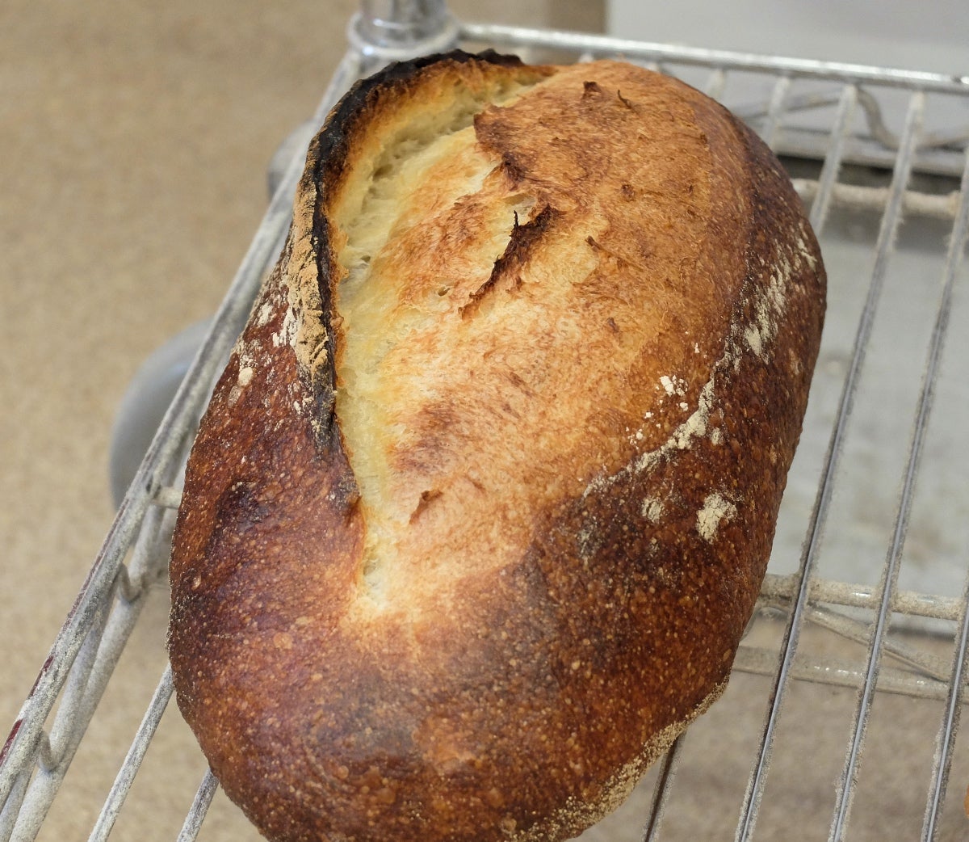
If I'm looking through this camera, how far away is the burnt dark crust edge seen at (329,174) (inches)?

23.6

